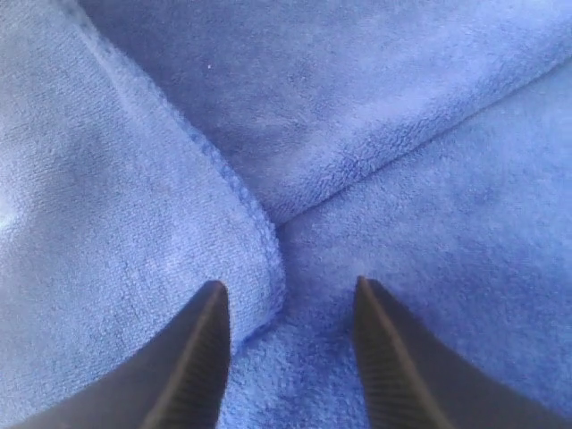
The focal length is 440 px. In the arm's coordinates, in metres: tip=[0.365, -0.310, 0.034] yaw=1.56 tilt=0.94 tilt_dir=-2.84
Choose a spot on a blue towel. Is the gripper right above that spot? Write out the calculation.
Blue towel: pixel (378, 170)
Spot straight below the gripper: (299, 318)
Error right in the picture ≈ 0.027 m
Error up in the picture ≈ 0.042 m
Picture right, in the arm's axes = (cos(yaw), sin(yaw)) = (cos(1.56), sin(1.56)) = (0.011, 1.000)
Picture up, in the arm's axes = (-sin(yaw), cos(yaw)) = (-1.000, 0.011)
Move = error right × picture right + error up × picture up = 0.027 × (0.011, 1.000) + 0.042 × (-1.000, 0.011) = (-0.042, 0.027) m
Goal = tip + move = (0.365, -0.310) + (-0.042, 0.027) = (0.323, -0.283) m
Length of the move = √((-0.042)² + 0.027²) = 0.050 m
Lined up (within 0.02 m)? 0.050 ≥ 0.02, so no
